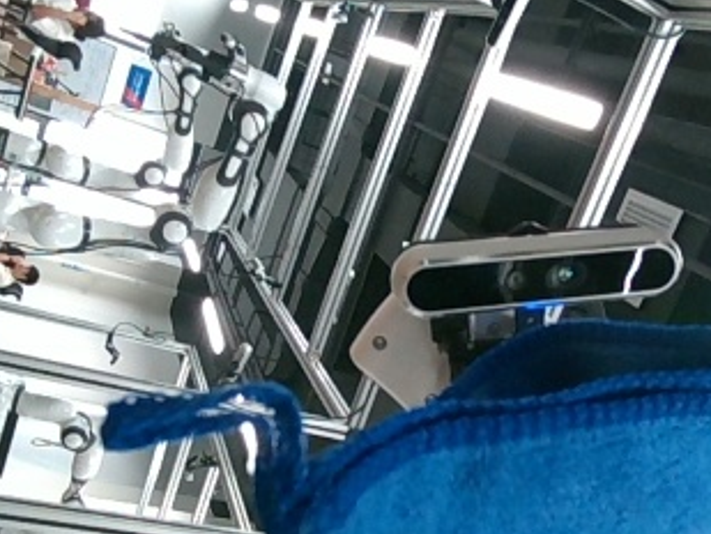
[request] closest to cam between the point at (677, 346) and the point at (650, 256)?
(A) the point at (677, 346) (B) the point at (650, 256)
[reply] A
[request] Please compare the point at (613, 277) and the point at (272, 422) and say which is nearer to the camera.
(A) the point at (272, 422) (B) the point at (613, 277)
[reply] A
[request] Work out how far the point at (500, 417) is from the point at (650, 256).
(A) 4 inches (B) 43 inches (C) 20 inches (D) 9 inches
[reply] D
